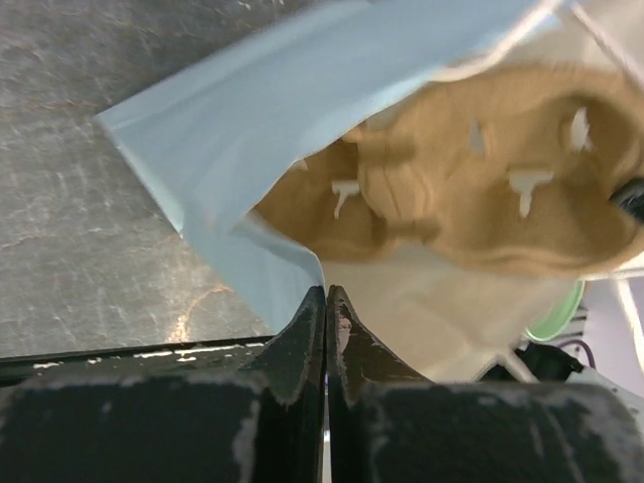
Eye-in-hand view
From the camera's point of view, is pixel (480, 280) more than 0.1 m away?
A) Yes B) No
A)
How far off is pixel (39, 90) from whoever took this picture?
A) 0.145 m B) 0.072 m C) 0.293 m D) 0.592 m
C)
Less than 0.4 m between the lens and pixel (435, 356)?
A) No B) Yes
B)
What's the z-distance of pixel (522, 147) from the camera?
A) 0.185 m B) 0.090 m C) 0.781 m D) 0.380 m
A)
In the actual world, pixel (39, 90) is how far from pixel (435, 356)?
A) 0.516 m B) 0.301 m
B)
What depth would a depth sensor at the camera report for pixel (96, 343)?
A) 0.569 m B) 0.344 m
B)
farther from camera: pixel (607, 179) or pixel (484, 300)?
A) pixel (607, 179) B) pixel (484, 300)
B)
